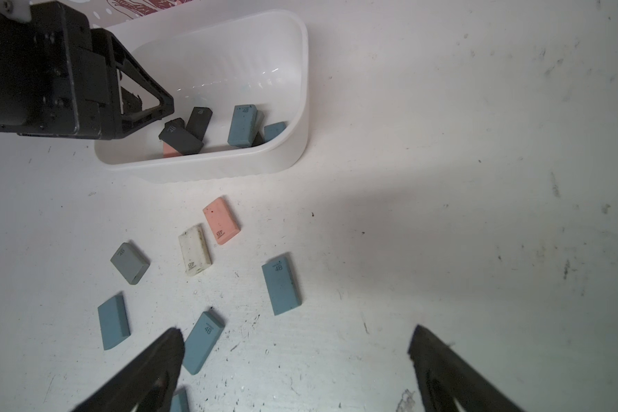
Question: Cropping away the lower part of the picture bit by bit, which of the blue eraser at pixel x=204, y=335 or the pink eraser at pixel x=221, y=220 is the last to remain?
Answer: the pink eraser

Question: If someone said the camera shows the pink eraser at pixel x=221, y=220 on the gripper's right, would you disagree or agree?
Answer: disagree

